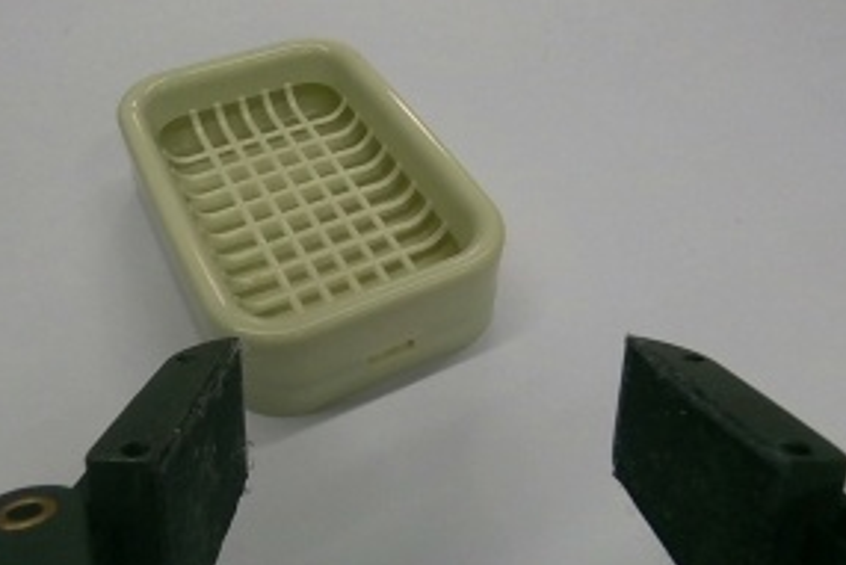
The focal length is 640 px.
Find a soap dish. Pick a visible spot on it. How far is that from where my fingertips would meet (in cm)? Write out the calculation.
Where the fingertips would meet: pixel (418, 389), depth: about 11.4 cm
Soap dish: pixel (326, 223), depth: about 19.1 cm
Ahead = object depth - fingertip depth = 19.1 - 11.4 = 7.7 cm
Right of the fingertips: about -2.1 cm
Down from the fingertips: about -4.4 cm
Total distance = sqrt(ahead^2 + right^2 + down^2) = sqrt(7.7^2 + (-2.1)^2 + (-4.4)^2) = 9.1 cm
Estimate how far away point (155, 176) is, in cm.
18.1
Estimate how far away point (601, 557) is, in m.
0.151
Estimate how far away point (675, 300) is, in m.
0.198
